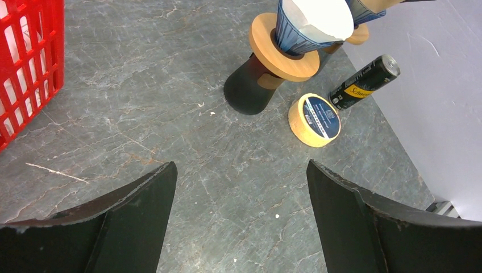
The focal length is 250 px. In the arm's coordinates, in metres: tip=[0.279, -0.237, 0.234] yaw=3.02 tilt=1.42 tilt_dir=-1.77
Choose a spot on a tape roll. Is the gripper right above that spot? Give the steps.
Tape roll: pixel (314, 119)
Spot straight below the gripper: (170, 226)
Offset right in the picture ≈ 0.236 m
Offset up in the picture ≈ 0.210 m
Picture right, in the arm's axes = (cos(yaw), sin(yaw)) = (cos(3.02), sin(3.02)) = (-0.993, 0.121)
Picture up, in the arm's axes = (-sin(yaw), cos(yaw)) = (-0.121, -0.993)
Move = offset right × picture right + offset up × picture up = 0.236 × (-0.993, 0.121) + 0.210 × (-0.121, -0.993) = (-0.260, -0.180) m
New position = tip + move = (0.279, -0.237) + (-0.260, -0.180) = (0.019, -0.417) m
Length of the move = √((-0.260)² + (-0.180)²) = 0.316 m
Lined up (within 0.02 m)? 0.316 ≥ 0.02, so no
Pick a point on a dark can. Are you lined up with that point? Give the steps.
Dark can: pixel (380, 71)
Spot straight below the gripper: (170, 226)
Offset right in the picture ≈ 0.334 m
Offset up in the picture ≈ 0.291 m
Picture right, in the arm's axes = (cos(yaw), sin(yaw)) = (cos(3.02), sin(3.02)) = (-0.993, 0.121)
Picture up, in the arm's axes = (-sin(yaw), cos(yaw)) = (-0.121, -0.993)
Move = offset right × picture right + offset up × picture up = 0.334 × (-0.993, 0.121) + 0.291 × (-0.121, -0.993) = (-0.367, -0.249) m
New position = tip + move = (0.279, -0.237) + (-0.367, -0.249) = (-0.088, -0.486) m
Length of the move = √((-0.367)² + (-0.249)²) = 0.443 m
Lined up (within 0.02 m)? 0.443 ≥ 0.02, so no
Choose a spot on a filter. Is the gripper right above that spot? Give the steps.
Filter: pixel (314, 22)
Spot straight below the gripper: (170, 226)
Offset right in the picture ≈ 0.087 m
Offset up in the picture ≈ 0.190 m
Picture right, in the arm's axes = (cos(yaw), sin(yaw)) = (cos(3.02), sin(3.02)) = (-0.993, 0.121)
Picture up, in the arm's axes = (-sin(yaw), cos(yaw)) = (-0.121, -0.993)
Move = offset right × picture right + offset up × picture up = 0.087 × (-0.993, 0.121) + 0.190 × (-0.121, -0.993) = (-0.109, -0.178) m
New position = tip + move = (0.279, -0.237) + (-0.109, -0.178) = (0.170, -0.415) m
Length of the move = √((-0.109)² + (-0.178)²) = 0.209 m
Lined up (within 0.02 m)? 0.209 ≥ 0.02, so no
